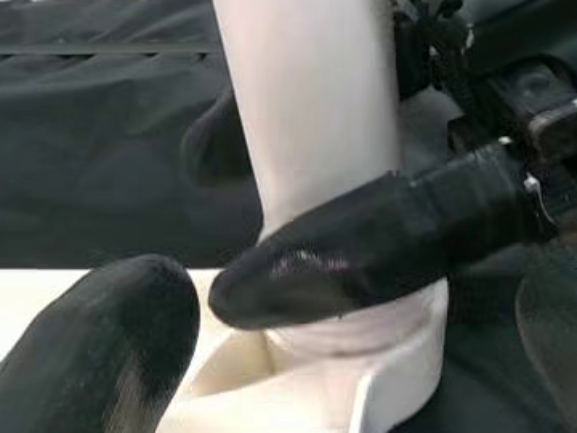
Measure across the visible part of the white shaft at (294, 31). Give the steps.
Real size ≈ 3.7 cm
Opposite edges: (226, 47), (388, 10)
Size in the image = √((388 - 226)² + (47 - 10)²) = 166 px
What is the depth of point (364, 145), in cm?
15.2
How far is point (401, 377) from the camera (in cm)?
17.6
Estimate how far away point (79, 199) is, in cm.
29.5
